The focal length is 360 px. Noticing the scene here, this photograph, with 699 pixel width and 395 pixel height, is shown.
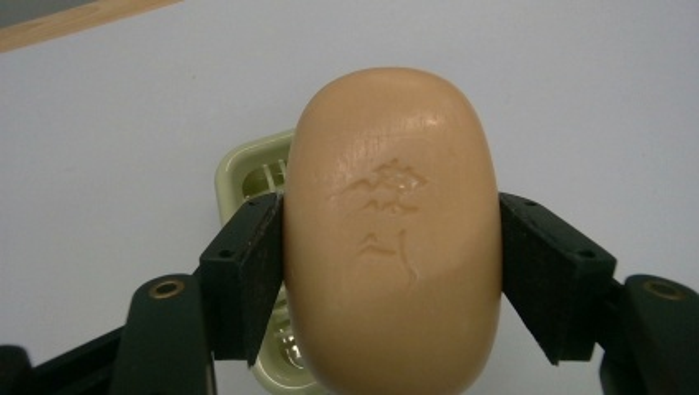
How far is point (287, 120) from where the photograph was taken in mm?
231

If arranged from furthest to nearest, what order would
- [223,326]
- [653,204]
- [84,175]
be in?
[84,175], [653,204], [223,326]

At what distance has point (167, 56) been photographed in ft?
0.866

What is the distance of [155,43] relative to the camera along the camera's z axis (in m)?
0.271

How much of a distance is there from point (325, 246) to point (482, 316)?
3.8 cm

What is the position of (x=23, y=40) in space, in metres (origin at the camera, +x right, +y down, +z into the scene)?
(-0.260, -0.126, 0.284)

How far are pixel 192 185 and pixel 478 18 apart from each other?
230mm

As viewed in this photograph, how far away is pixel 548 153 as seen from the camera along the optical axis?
0.682 ft

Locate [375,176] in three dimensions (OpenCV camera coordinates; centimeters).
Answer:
(0.6, -0.5, 8.2)

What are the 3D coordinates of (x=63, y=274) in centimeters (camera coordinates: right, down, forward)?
(-15.8, 4.2, 19.6)

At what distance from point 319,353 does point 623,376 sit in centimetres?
5.7

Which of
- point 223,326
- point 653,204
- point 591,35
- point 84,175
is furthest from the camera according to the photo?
point 591,35

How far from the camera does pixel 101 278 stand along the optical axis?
0.633 feet

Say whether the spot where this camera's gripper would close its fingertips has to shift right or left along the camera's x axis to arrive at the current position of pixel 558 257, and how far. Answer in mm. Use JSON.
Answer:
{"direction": "right", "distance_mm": 31}

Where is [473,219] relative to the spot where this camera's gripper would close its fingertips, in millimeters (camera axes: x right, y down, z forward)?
(19, -2, -32)

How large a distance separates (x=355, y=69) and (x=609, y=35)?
0.176 meters

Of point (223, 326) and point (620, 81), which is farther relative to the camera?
point (620, 81)

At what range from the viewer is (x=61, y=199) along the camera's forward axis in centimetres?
21.6

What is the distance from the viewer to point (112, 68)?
0.263 m

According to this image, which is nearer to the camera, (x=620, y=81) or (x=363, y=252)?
(x=363, y=252)

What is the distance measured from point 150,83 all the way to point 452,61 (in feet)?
0.697

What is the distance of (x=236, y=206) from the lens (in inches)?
6.89

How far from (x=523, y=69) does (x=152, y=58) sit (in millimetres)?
264

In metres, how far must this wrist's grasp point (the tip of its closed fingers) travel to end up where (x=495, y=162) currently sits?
0.124

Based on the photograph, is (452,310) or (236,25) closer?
(452,310)

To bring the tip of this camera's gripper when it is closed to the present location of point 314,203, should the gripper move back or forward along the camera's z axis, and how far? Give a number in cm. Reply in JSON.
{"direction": "back", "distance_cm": 3.1}

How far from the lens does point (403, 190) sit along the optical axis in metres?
0.081
